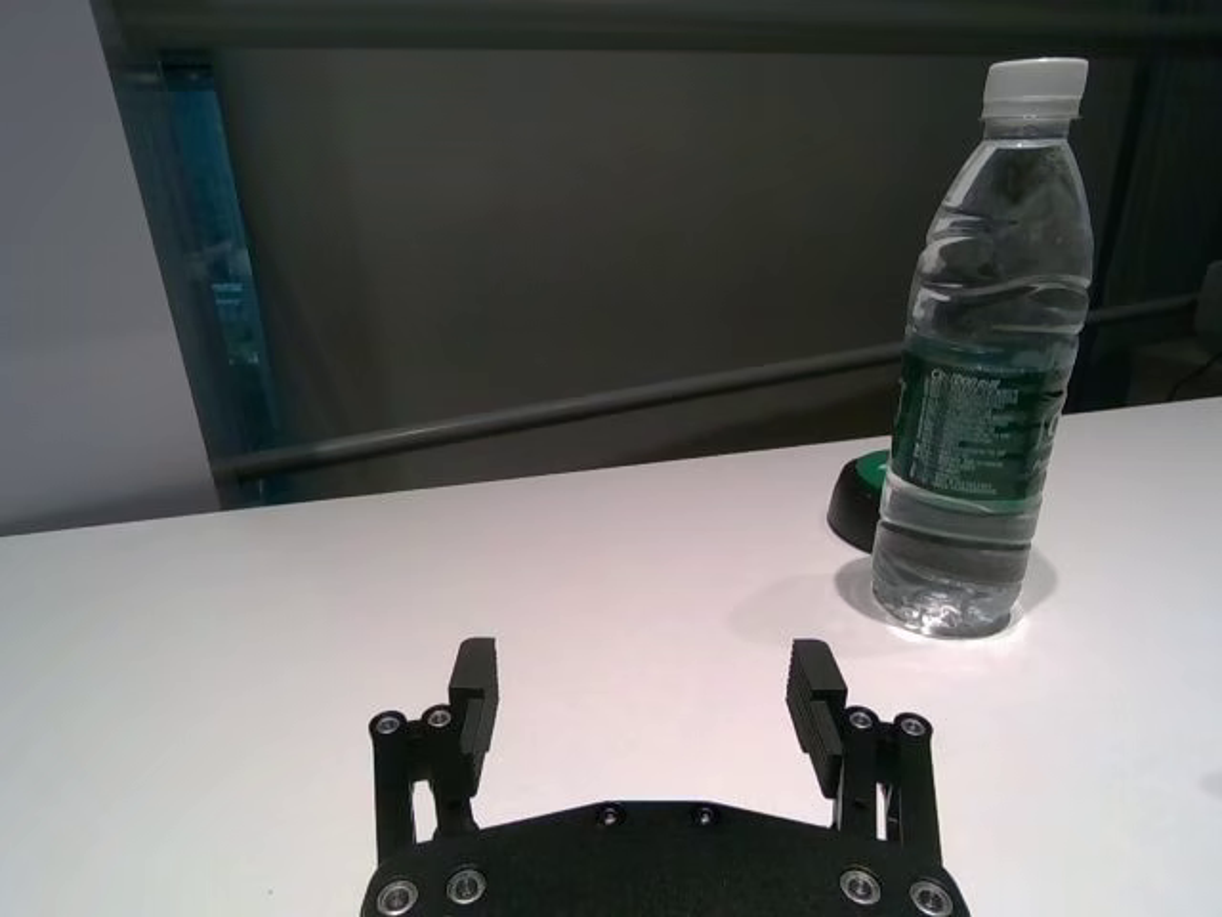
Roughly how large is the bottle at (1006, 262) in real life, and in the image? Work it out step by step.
Physical span ≈ 21.8 cm
Edge pixels: (921, 630), (1054, 59)
Apparent span = √((1054 − 921)² + (630 − 59)²) = 586 px
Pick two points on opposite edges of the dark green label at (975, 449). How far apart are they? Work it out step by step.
Physical span ≈ 4.8 cm
Edge pixels: (971, 497), (984, 369)
Apparent span = √((984 − 971)² + (497 − 369)²) = 129 px
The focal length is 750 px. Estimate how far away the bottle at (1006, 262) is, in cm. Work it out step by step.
Distance = focal length × physical span / apparent span = 750 × 21.8 / 586 = 27.9 cm
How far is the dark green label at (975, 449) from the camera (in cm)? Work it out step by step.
Distance = focal length × physical span / apparent span = 750 × 4.8 / 129 = 27.9 cm
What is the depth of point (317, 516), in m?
0.45
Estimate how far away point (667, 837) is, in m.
0.10
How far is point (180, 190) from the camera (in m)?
0.59
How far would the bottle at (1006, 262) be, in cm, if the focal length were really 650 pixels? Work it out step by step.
Distance = focal length × physical span / apparent span = 650 × 21.8 / 586 = 24.2 cm
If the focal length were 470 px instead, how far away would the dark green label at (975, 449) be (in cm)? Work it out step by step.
Distance = focal length × physical span / apparent span = 470 × 4.8 / 129 = 17.5 cm
